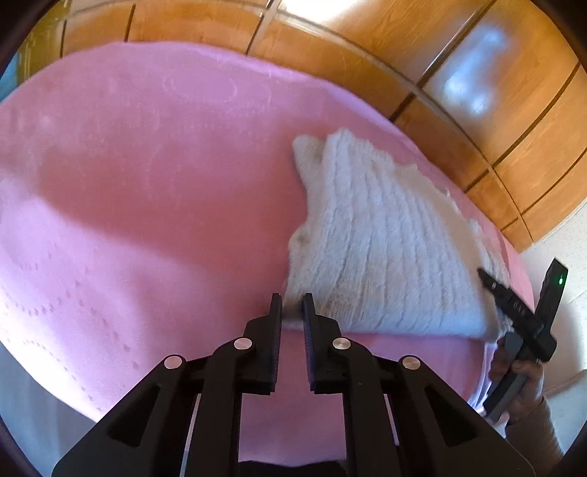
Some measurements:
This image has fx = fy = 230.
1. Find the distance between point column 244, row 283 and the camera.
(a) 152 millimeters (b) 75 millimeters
a
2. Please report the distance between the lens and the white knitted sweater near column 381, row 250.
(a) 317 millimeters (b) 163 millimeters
b
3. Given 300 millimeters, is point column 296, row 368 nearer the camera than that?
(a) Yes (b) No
a
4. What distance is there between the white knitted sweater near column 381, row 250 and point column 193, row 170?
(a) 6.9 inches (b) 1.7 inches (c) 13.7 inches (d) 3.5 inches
a
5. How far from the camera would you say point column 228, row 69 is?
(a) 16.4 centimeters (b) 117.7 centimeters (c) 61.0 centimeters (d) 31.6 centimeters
d
